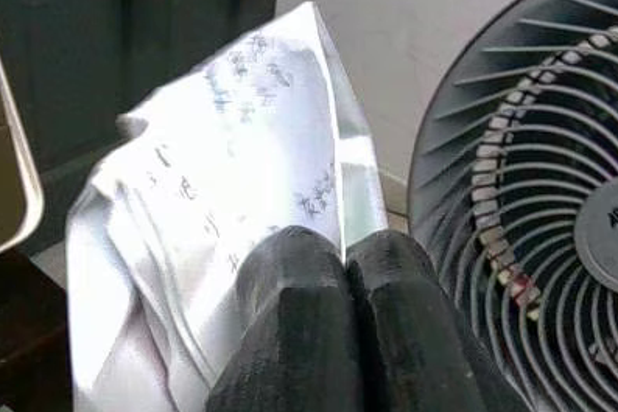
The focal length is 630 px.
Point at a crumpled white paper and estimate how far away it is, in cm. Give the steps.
Location: (210, 223)
Edges: (73, 400), (340, 64)
Size in pixels = sqrt((340 - 73)**2 + (400 - 64)**2) = 429 px
Real size ~ 8.3 cm
Depth = focal length * real size / size in pixels = 630 * 8.3 / 429 = 12.2 cm
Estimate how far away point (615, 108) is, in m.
0.301
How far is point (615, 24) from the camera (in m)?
0.290
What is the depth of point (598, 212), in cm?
30.9
